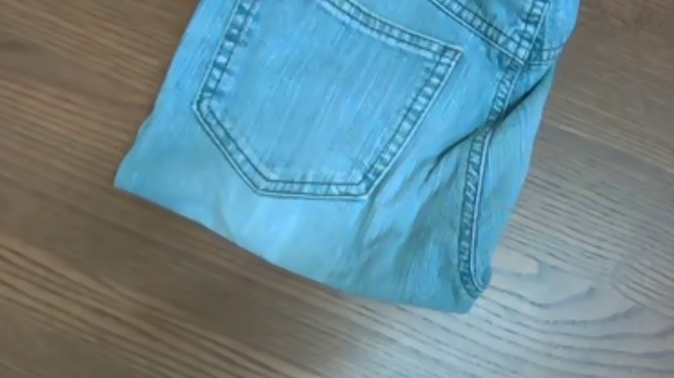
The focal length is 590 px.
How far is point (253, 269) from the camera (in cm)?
38.0
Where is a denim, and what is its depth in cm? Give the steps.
Location: (337, 139)
Edge pixels: (199, 5), (538, 125)
Apparent size = sqrt((538 - 199)**2 + (125 - 5)**2) = 360 px
Real size ~ 21.0 cm
Depth = focal length * real size / apparent size = 590 * 21.0 / 360 = 34.4 cm
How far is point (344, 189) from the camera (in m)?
0.347
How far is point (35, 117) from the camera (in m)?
0.389
